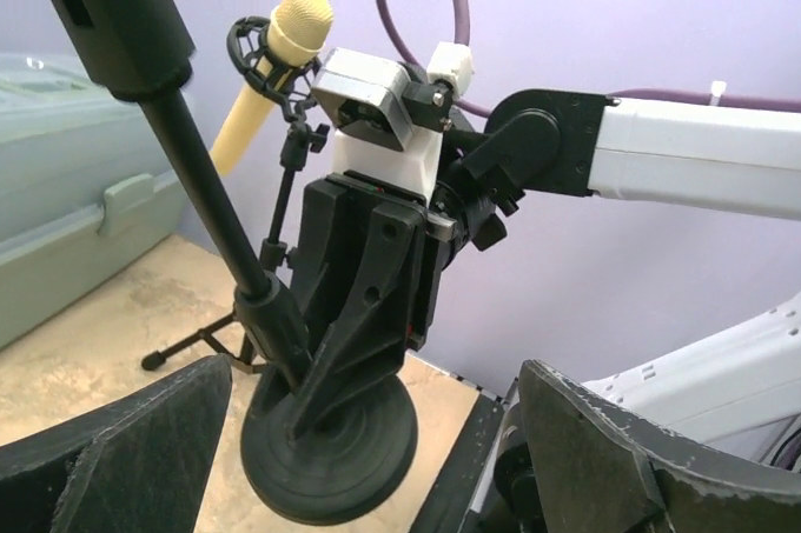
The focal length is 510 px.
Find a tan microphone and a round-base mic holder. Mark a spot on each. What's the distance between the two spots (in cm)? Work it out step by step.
Tan microphone: at (293, 26), depth ≈ 41.8 cm
Round-base mic holder: at (324, 477), depth ≈ 28.0 cm
Offset across the image ≈ 32.3 cm
Depth offset = 41.8 - 28.0 = 13.8 cm
Total distance = √(offset across the image² + depth offset²) = √(32.3² + 13.8²) = 35.1 cm
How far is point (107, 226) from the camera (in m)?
0.544
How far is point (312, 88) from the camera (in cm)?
23.1
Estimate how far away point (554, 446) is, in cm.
11.6
